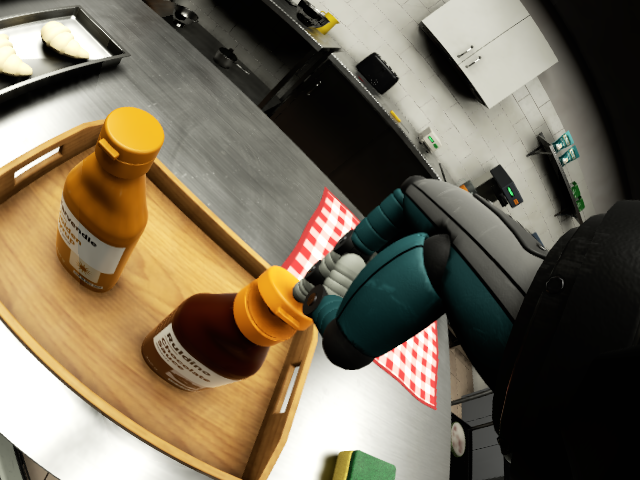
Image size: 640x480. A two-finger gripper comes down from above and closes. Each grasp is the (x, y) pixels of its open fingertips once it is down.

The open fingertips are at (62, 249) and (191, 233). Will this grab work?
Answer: No

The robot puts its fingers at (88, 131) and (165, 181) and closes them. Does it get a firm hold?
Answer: Yes

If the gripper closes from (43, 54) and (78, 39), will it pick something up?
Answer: Yes

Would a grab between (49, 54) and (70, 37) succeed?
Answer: Yes

